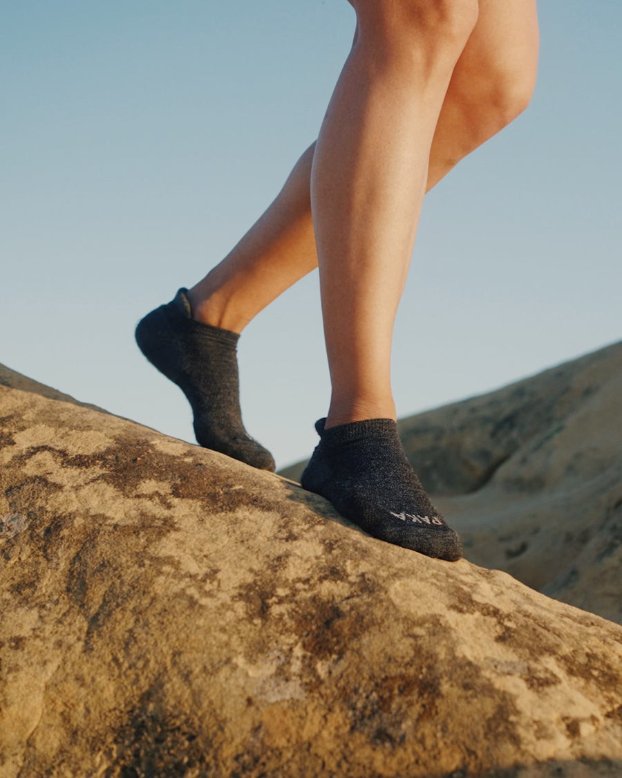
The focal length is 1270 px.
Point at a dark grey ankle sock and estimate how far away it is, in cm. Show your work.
Pixel: (202, 375)
Opposite edges: (160, 306), (262, 469)
Span in the image = sqrt((262 - 160)**2 + (469 - 306)**2) = 192 px
Physical span ~ 19.5 cm
Distance from the camera = focal length * physical span / span in the image = 1270 * 19.5 / 192 = 129.0 cm
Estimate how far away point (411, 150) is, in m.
1.044
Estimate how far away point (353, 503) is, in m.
1.043
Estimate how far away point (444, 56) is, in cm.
104.4
